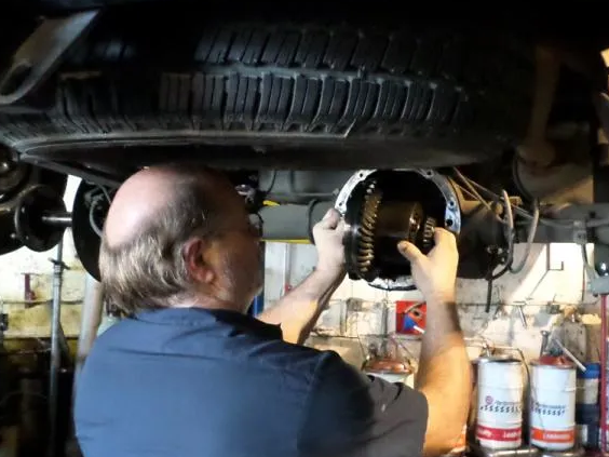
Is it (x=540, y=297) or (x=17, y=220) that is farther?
(x=540, y=297)

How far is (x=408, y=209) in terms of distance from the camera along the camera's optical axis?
4.09 feet

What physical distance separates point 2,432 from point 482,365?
10.1 ft

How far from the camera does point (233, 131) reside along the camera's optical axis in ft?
2.84

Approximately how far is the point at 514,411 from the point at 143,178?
4325 millimetres

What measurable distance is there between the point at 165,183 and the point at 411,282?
1.93 feet

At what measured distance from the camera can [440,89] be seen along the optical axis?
0.86m

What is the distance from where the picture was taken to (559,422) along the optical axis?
15.5 ft

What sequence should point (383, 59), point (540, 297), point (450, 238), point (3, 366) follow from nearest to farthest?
point (383, 59) → point (450, 238) → point (3, 366) → point (540, 297)

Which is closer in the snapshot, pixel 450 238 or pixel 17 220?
pixel 450 238

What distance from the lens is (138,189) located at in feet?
3.11

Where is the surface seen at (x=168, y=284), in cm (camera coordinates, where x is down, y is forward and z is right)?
(7, 91, -18)

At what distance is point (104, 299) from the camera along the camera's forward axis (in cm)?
392

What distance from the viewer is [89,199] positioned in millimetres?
1697

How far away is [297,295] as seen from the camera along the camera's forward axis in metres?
1.35

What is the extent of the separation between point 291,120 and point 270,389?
32 centimetres

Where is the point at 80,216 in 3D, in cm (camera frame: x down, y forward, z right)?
(-3, 171, -54)

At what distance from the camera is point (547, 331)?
5253 mm

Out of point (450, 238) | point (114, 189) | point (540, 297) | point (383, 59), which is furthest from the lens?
point (540, 297)

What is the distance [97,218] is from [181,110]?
91 cm

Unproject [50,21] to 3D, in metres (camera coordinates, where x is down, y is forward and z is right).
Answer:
(-0.21, 0.73, -0.26)

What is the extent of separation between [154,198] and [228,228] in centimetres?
10

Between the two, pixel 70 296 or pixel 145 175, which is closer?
pixel 145 175
